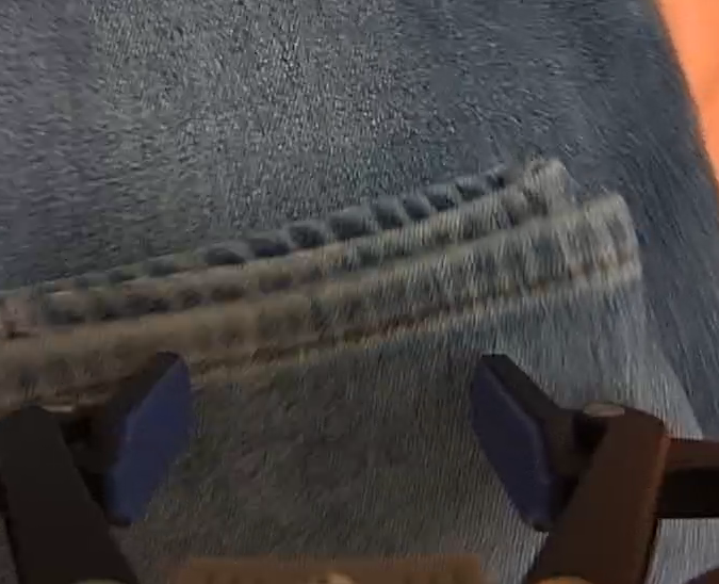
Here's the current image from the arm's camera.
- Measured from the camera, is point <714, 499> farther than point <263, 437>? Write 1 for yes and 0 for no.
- 0
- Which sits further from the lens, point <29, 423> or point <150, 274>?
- point <150, 274>
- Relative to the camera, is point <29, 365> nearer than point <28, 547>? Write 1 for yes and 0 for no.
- 0
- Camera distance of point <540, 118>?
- ~19.6 cm
